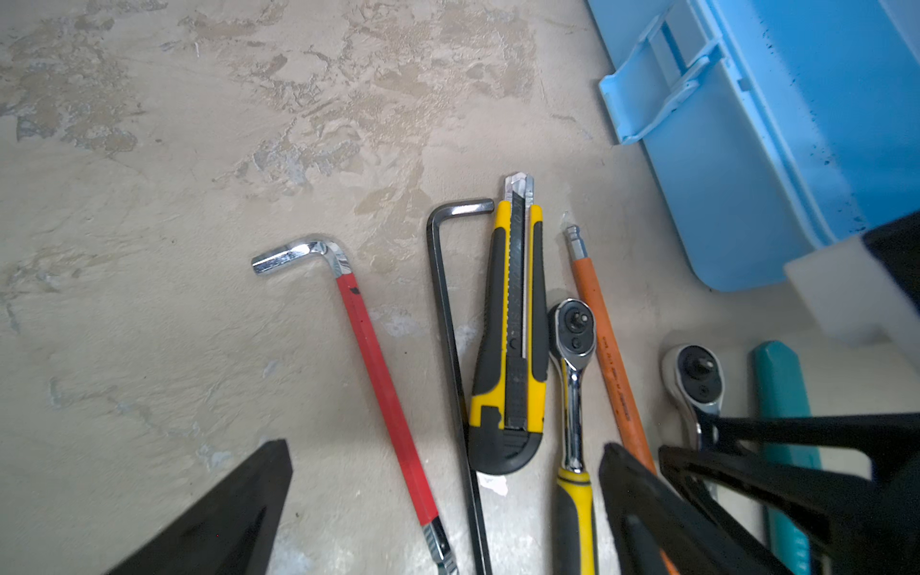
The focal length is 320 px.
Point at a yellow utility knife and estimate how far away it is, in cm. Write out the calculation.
Position in the image: (509, 380)
Edge pixels: (502, 474), (525, 174)
Apparent size = √((525 - 502)² + (474 - 174)²) = 301 px
Physical size ≈ 16.3 cm
Distance = focal length · physical size / apparent size = 320 · 16.3 / 301 = 17.3 cm
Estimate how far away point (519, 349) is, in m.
0.17
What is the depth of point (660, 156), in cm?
21.0
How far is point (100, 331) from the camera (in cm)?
17.7
